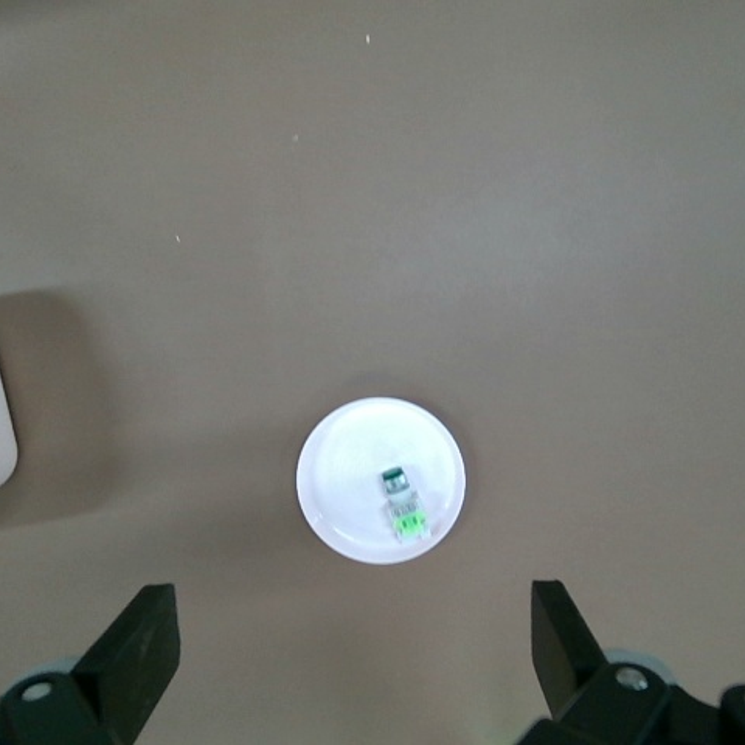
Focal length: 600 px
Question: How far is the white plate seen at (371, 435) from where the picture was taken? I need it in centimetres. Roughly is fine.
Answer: 67 cm

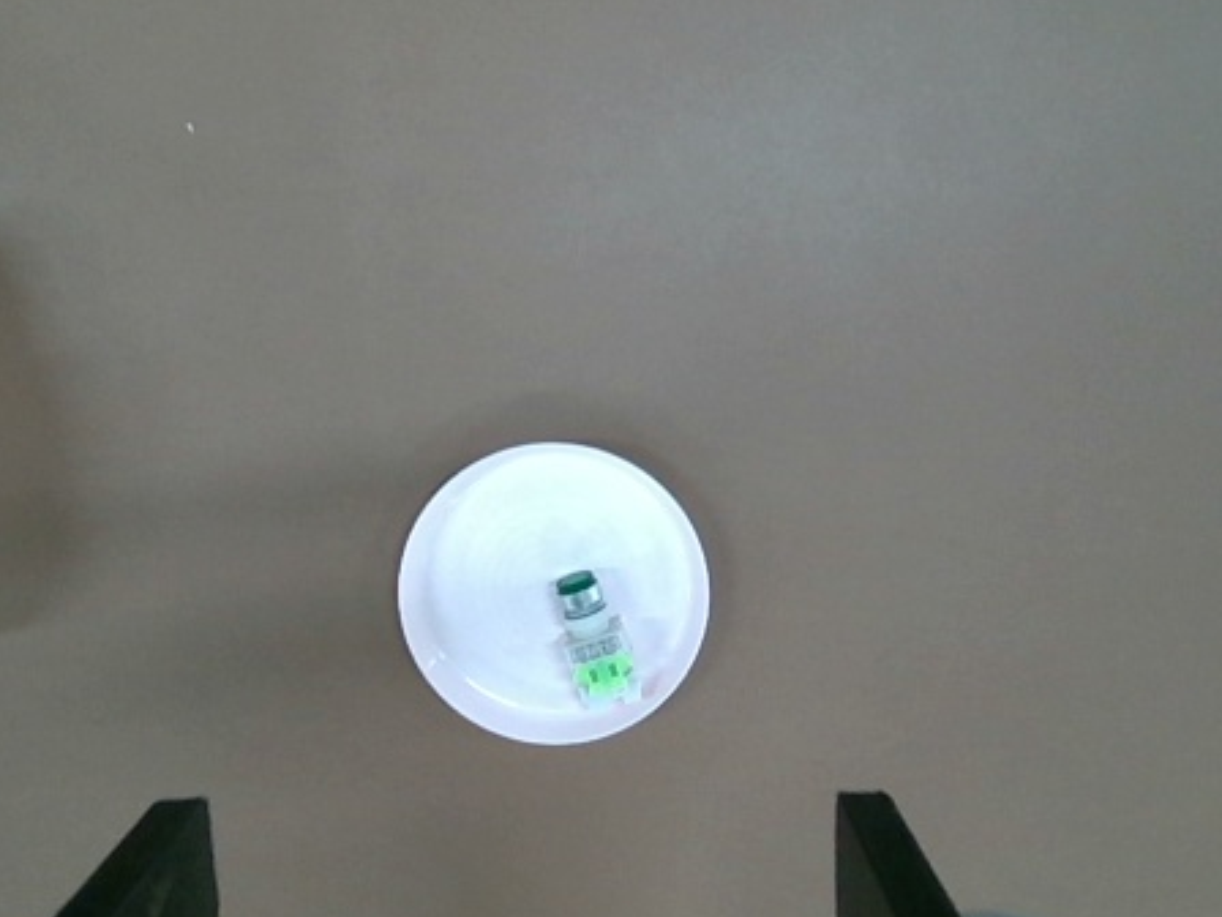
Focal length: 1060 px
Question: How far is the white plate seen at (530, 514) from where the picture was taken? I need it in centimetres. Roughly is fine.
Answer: 63 cm

